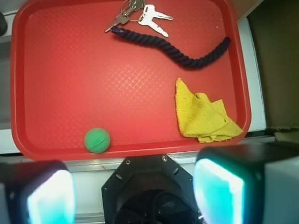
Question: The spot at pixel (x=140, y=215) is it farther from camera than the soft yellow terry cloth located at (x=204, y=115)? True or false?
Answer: false

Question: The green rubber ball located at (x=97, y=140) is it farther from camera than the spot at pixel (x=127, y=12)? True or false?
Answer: false

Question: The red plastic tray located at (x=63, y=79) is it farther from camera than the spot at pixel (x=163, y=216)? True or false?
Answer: true

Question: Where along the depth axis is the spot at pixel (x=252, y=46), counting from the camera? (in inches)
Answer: roughly 13.0 in

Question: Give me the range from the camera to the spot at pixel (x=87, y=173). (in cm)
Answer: roughly 27.8 cm

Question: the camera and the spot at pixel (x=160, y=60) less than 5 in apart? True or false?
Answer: false

